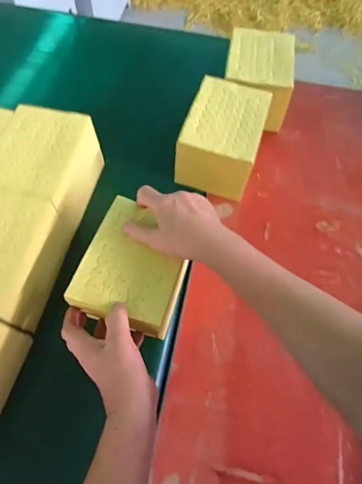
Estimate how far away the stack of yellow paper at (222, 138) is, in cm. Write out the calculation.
Edge pixels: (234, 82), (203, 191)
True size ≈ 19.7 cm
Size in the image = √((234 - 203)² + (191 - 82)²) = 113 px
Focal length ≈ 350 px
Depth = focal length × true size / size in the image = 350 × 19.7 / 113 = 61.0 cm
